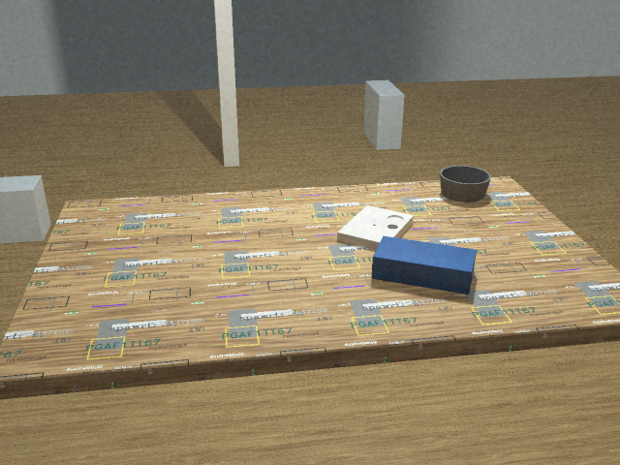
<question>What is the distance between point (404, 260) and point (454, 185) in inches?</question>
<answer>13.0</answer>
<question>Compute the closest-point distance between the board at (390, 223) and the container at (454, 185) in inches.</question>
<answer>5.2</answer>
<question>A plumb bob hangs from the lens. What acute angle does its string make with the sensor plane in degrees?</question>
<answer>27</answer>
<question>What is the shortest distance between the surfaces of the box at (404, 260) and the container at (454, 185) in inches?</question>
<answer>10.1</answer>
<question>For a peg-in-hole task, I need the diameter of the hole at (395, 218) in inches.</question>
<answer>1.2</answer>
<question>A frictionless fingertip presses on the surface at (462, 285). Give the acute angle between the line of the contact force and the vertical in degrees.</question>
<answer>90</answer>
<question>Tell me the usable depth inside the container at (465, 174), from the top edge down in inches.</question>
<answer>1.4</answer>
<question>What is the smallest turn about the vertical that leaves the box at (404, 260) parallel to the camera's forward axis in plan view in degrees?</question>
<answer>72</answer>
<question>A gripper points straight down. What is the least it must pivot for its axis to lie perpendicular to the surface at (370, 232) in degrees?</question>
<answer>0</answer>
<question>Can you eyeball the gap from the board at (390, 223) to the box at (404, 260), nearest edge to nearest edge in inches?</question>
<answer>0.7</answer>
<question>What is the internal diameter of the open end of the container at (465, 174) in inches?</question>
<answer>3.6</answer>
